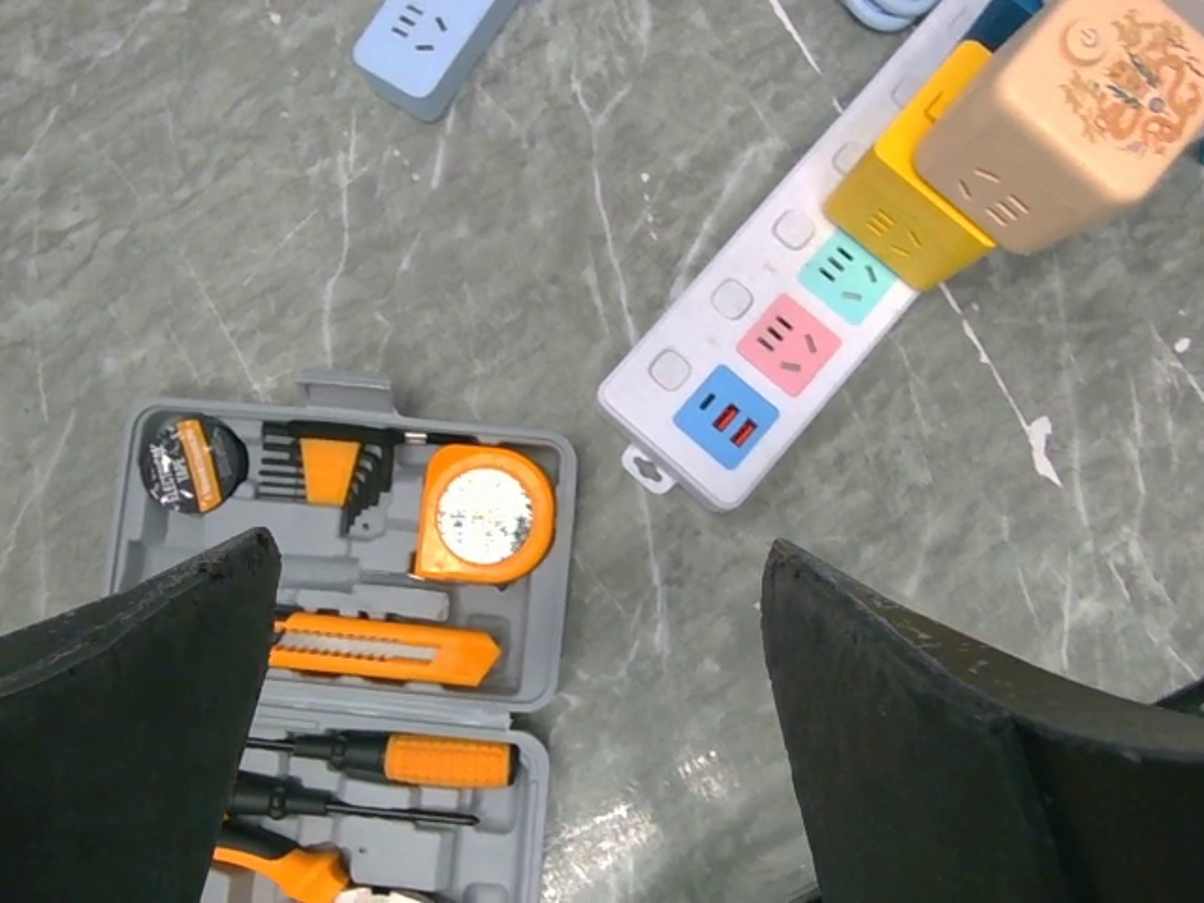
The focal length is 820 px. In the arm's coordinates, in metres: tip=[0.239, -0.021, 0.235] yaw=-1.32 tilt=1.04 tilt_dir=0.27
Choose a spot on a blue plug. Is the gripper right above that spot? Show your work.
Blue plug: pixel (424, 38)
Spot straight below the gripper: (556, 567)
Offset right in the picture ≈ -0.063 m
Offset up in the picture ≈ 0.243 m
Picture right, in the arm's axes = (cos(yaw), sin(yaw)) = (cos(-1.32), sin(-1.32)) = (0.248, -0.969)
Picture up, in the arm's axes = (-sin(yaw), cos(yaw)) = (0.969, 0.248)
Move = offset right · picture right + offset up · picture up = -0.063 · (0.248, -0.969) + 0.243 · (0.969, 0.248) = (0.220, 0.121) m
New position = tip + move = (0.239, -0.021) + (0.220, 0.121) = (0.459, 0.100) m
Length of the move = √(0.220² + 0.121²) = 0.251 m
Lined up (within 0.02 m)? 0.251 ≥ 0.02, so no
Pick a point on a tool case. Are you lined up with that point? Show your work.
Tool case: pixel (475, 864)
Spot straight below the gripper: (556, 567)
Offset right in the picture ≈ -0.034 m
Offset up in the picture ≈ -0.128 m
Picture right, in the arm's axes = (cos(yaw), sin(yaw)) = (cos(-1.32), sin(-1.32)) = (0.248, -0.969)
Picture up, in the arm's axes = (-sin(yaw), cos(yaw)) = (0.969, 0.248)
Move = offset right · picture right + offset up · picture up = -0.034 · (0.248, -0.969) + (-0.128) · (0.969, 0.248) = (-0.132, 0.001) m
New position = tip + move = (0.239, -0.021) + (-0.132, 0.001) = (0.107, -0.020) m
Length of the move = √((-0.132)² + 0.001²) = 0.132 m
Lined up (within 0.02 m)? 0.132 ≥ 0.02, so no
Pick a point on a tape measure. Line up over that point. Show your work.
Tape measure: pixel (486, 537)
Spot straight below the gripper: (556, 567)
Offset right in the picture ≈ -0.030 m
Offset up in the picture ≈ 0.013 m
Picture right, in the arm's axes = (cos(yaw), sin(yaw)) = (cos(-1.32), sin(-1.32)) = (0.248, -0.969)
Picture up, in the arm's axes = (-sin(yaw), cos(yaw)) = (0.969, 0.248)
Move = offset right · picture right + offset up · picture up = -0.030 · (0.248, -0.969) + 0.013 · (0.969, 0.248) = (0.005, 0.032) m
New position = tip + move = (0.239, -0.021) + (0.005, 0.032) = (0.244, 0.011) m
Length of the move = √(0.005² + 0.032²) = 0.032 m
Lined up before the move (within 0.02 m)? 0.032 ≥ 0.02, so no
